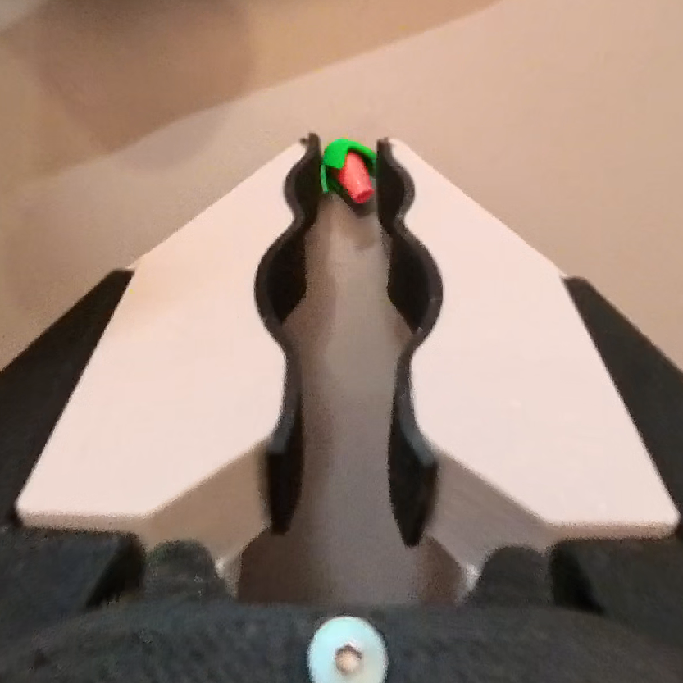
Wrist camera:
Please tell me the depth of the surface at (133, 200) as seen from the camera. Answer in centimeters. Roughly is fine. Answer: Approximately 15 cm.
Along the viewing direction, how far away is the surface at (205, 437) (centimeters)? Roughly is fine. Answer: Depth: 8 cm.
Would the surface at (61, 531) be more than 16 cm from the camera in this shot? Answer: No.
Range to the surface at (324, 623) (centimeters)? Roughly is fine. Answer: That's 6 cm.
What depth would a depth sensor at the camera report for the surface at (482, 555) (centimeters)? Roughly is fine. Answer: I'd estimate 8 cm.
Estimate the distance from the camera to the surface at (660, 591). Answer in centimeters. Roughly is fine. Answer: Its depth is about 6 cm.
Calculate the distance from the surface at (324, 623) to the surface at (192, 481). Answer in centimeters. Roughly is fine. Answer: That's roughly 2 cm.
